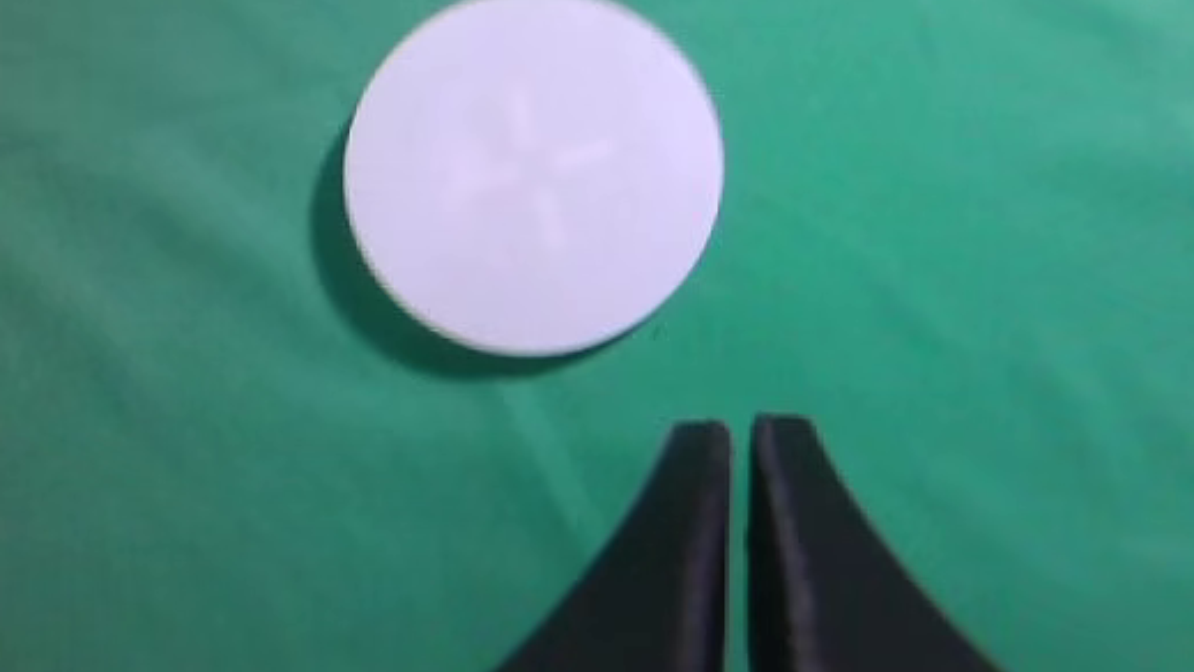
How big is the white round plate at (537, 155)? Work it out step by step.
Actual span ≈ 11.8 cm
Opposite edges: (400, 304), (666, 39)
Span in the image = √((666 − 400)² + (304 − 39)²) = 375 px
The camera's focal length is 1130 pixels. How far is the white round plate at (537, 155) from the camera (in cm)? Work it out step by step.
Distance from the camera = focal length × actual span / span in the image = 1130 × 11.8 / 375 = 35.6 cm
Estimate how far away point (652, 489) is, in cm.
10.0
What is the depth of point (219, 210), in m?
0.378
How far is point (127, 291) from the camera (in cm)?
37.8
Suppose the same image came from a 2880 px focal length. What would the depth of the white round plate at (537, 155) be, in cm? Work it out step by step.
Distance from the camera = focal length × actual span / span in the image = 2880 × 11.8 / 375 = 90.6 cm
